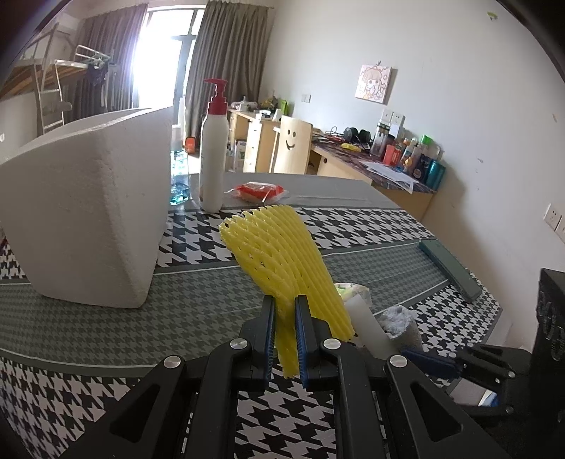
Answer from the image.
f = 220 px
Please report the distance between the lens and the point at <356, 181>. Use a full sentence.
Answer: In camera coordinates, the point at <356, 181> has a depth of 0.604 metres.
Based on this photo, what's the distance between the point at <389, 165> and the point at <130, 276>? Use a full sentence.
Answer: The actual distance between the point at <389, 165> and the point at <130, 276> is close to 1.200 metres.
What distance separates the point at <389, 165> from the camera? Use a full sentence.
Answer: The range from the camera to the point at <389, 165> is 1.013 metres.
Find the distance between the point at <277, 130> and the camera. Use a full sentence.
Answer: The distance from the camera to the point at <277, 130> is 1.260 metres.
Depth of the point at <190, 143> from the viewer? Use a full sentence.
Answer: Relative to the camera, the point at <190, 143> sits at a depth of 2.764 metres.
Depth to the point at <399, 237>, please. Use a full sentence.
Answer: The point at <399, 237> has a depth from the camera of 0.381 metres.
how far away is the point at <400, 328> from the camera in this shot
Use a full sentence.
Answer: As far as I can tell, the point at <400, 328> is 0.156 metres from the camera.
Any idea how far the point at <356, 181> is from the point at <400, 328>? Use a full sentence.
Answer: From the point at <356, 181> to the point at <400, 328> it is 0.531 metres.
